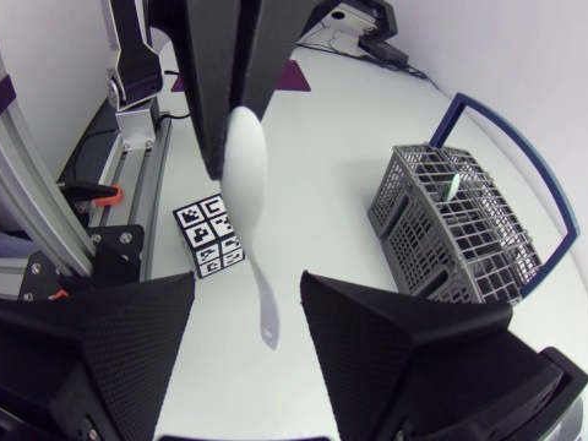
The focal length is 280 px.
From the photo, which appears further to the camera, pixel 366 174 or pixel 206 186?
pixel 366 174

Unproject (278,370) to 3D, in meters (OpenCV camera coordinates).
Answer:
(-0.010, 0.150, 0.250)

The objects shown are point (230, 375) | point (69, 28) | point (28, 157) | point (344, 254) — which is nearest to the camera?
point (28, 157)

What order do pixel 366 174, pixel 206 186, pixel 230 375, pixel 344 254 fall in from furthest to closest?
pixel 366 174
pixel 206 186
pixel 344 254
pixel 230 375

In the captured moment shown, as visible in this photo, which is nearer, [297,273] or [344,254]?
[297,273]

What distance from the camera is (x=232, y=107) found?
0.080m

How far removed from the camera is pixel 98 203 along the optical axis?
0.288 metres

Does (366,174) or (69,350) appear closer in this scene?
(69,350)

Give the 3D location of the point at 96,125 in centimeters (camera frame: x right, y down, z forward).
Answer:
(-157.4, -76.7, 173.7)

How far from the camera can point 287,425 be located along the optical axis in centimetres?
21.5

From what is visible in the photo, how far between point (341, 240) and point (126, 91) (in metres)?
0.376

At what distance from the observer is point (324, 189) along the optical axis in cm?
42.0

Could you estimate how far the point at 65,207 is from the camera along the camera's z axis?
0.146m

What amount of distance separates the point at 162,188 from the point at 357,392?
1.278 feet

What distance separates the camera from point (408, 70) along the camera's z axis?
90.2cm

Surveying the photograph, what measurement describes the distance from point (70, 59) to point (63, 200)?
83.62 inches

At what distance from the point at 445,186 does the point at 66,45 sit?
7.434ft

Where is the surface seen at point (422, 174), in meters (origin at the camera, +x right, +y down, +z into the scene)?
(0.144, -0.048, 0.285)

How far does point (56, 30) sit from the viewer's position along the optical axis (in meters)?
0.985

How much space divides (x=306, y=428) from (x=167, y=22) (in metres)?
0.318

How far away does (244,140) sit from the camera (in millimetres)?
77

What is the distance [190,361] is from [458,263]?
26.9cm

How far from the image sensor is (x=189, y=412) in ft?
0.678
